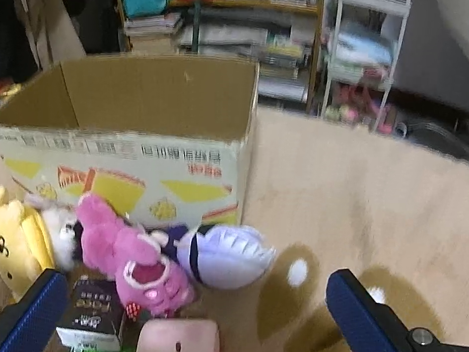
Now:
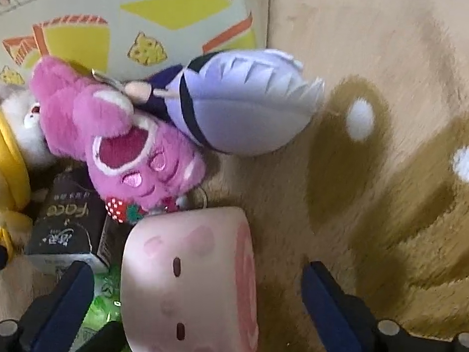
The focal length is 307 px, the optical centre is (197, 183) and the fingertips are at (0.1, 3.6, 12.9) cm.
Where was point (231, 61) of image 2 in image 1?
[224, 232]
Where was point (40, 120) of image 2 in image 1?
[82, 238]
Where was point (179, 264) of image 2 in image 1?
[179, 346]
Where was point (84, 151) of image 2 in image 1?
[116, 268]
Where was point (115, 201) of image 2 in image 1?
[135, 305]
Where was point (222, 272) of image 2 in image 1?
out of view
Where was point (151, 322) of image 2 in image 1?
out of view
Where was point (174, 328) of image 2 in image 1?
out of view
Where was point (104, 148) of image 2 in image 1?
[136, 270]
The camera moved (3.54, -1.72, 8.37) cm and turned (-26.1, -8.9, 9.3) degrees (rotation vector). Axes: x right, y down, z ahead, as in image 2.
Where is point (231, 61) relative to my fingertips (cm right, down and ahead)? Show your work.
Match in image 1: (224, 232)
Lens distortion: small
Without the rotation = (224, 232) rotated by (26.1, 8.9, -9.3) degrees = (272, 79)
Parallax in x = 272 - 231 = 41 px
Pixels from centre = 272 - 197 = 75 px
Depth = (focal length * move right - pixels from centre * move ahead) / parallax = (307 * 3.54 - 75 * 8.37) / 41 = (1086.78 - 627.75) / 41 = 459.03 / 41 = 11.2 cm
Right of the camera ~ 1.3 cm
Down from the camera ~ -4.8 cm
From the fingertips = (right, down, depth) - fingertips = (1.3, -4.8, 11.2) - (0.1, 3.6, 12.9) = (1.2, -8.4, -1.7) cm
Between the fingers? no
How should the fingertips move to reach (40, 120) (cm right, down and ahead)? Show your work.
Match in image 1: (82, 238)
Lens distortion: too large to triangulate
Estimated depth ~ 15.7 cm
Right of the camera ~ -9.0 cm
Down from the camera ~ -3.6 cm
From the fingertips = (right, down, depth) - fingertips = (-9.0, -3.6, 15.7) - (0.1, 3.6, 12.9) = (-9.1, -7.2, 2.8) cm
Between the fingers? no
